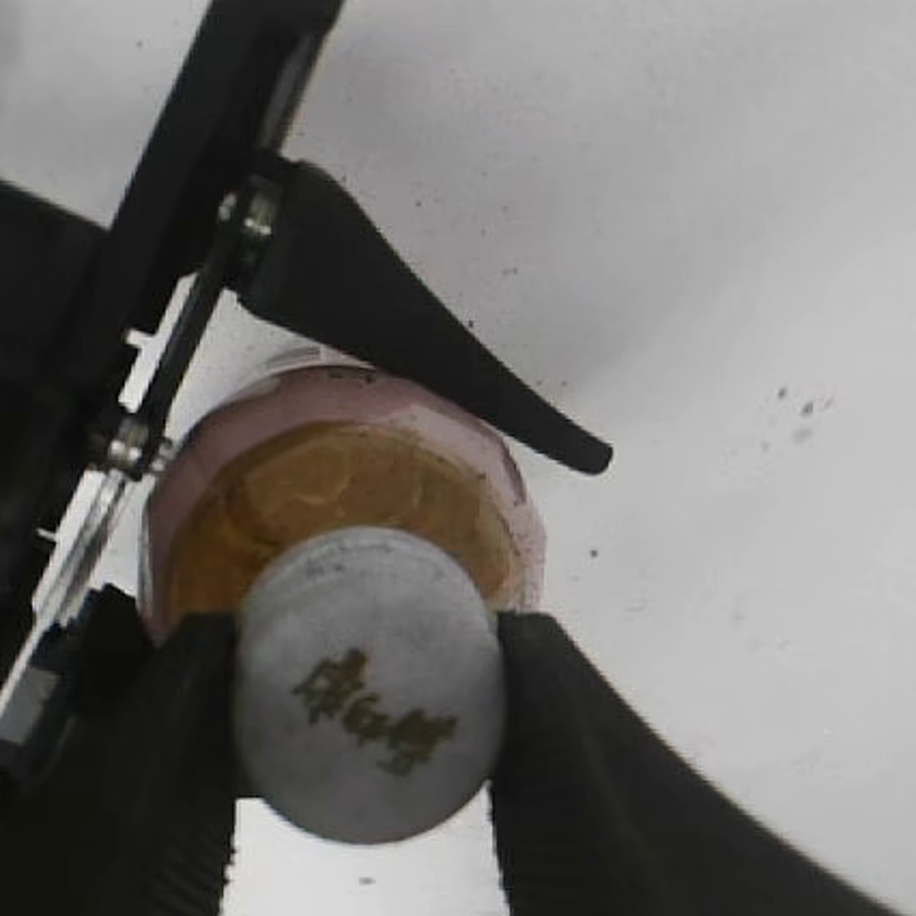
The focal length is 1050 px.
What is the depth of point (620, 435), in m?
0.322
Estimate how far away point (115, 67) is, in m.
0.295
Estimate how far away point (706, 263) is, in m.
0.314
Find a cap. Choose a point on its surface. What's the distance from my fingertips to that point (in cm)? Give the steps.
Where the fingertips would meet: pixel (371, 697), depth ≈ 12.1 cm
Cap: pixel (370, 712), depth ≈ 10.6 cm
Forward = object depth − fingertip depth = 10.6 − 12.1 = -1.5 cm
Right of the fingertips ≈ 0.0 cm
Down from the fingertips ≈ -0.2 cm
Total distance = √(forward² + right² + down²) = √((-1.5)² + 0.0² + (-0.2)²) = 1.5 cm
